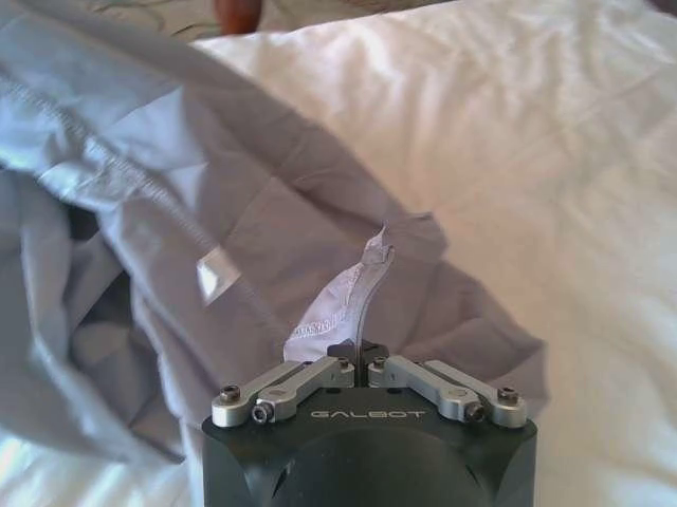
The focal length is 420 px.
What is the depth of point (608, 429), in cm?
32.9
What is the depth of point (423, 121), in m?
0.551
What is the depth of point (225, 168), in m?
0.312
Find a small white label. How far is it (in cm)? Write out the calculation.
Pixel: (215, 278)
Edge pixels: (201, 259), (224, 291)
Apparent span = √((224 - 201)² + (291 - 259)²) = 39 px
Real span ≈ 2.6 cm
Depth = focal length × real span / apparent span = 420 × 2.6 / 39 = 28.0 cm
